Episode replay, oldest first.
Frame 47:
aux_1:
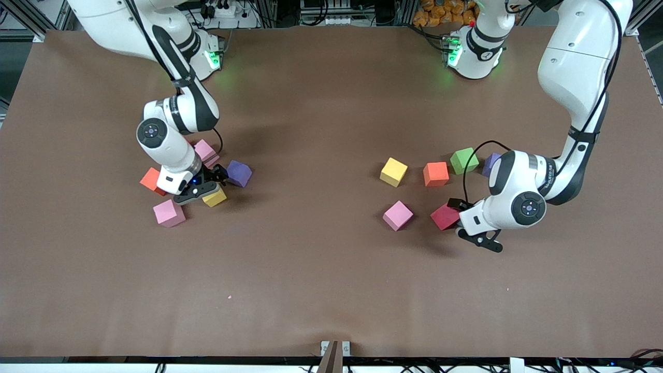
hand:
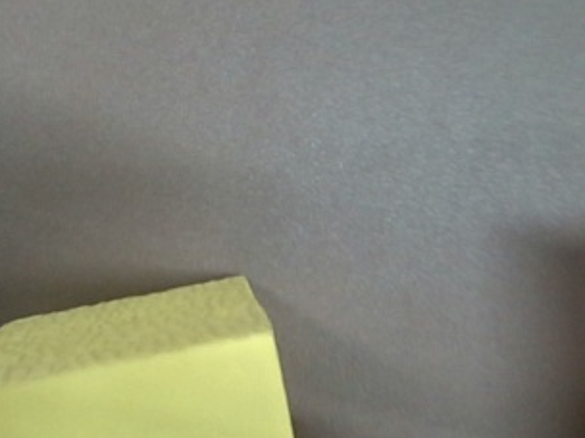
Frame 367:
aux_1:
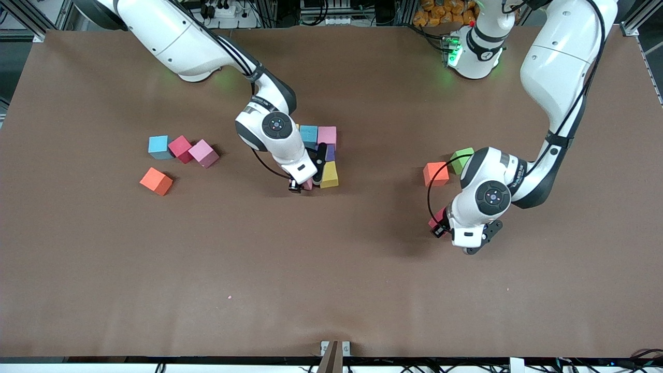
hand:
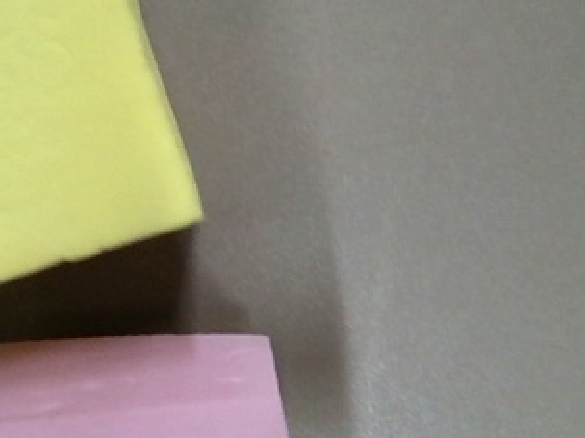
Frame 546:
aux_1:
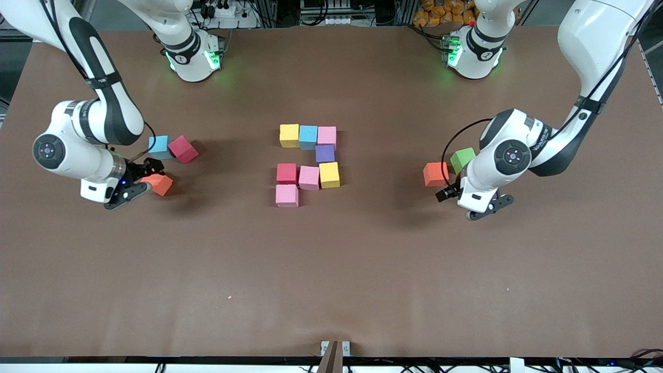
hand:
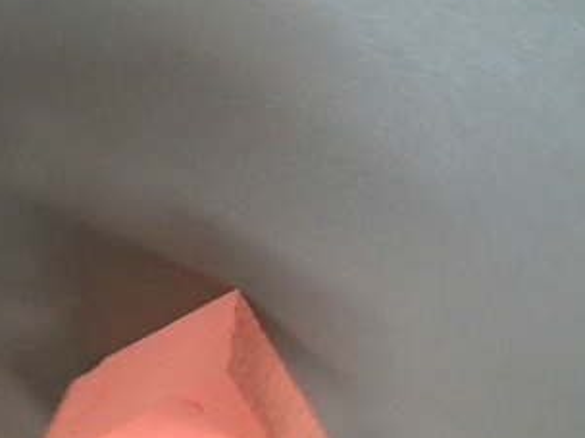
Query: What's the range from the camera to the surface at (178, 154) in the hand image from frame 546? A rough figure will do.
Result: About 22 centimeters
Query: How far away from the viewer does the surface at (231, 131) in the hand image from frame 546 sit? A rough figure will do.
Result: About 21 centimeters
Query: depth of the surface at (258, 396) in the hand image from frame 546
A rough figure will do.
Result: About 19 centimeters
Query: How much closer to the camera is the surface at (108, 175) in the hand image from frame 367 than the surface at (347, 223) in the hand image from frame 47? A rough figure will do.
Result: 8 centimeters
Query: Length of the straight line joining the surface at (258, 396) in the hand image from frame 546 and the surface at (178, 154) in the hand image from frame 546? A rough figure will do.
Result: About 7 centimeters
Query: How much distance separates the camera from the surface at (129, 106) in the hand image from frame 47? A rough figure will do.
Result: About 17 centimeters
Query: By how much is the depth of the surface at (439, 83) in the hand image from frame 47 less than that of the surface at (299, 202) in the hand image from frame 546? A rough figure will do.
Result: 4 centimeters
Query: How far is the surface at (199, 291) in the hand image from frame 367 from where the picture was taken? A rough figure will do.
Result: About 16 centimeters
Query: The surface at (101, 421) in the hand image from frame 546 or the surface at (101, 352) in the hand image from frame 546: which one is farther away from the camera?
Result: The surface at (101, 352) in the hand image from frame 546
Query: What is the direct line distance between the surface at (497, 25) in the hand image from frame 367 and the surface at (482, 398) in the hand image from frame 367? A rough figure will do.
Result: About 8 centimeters
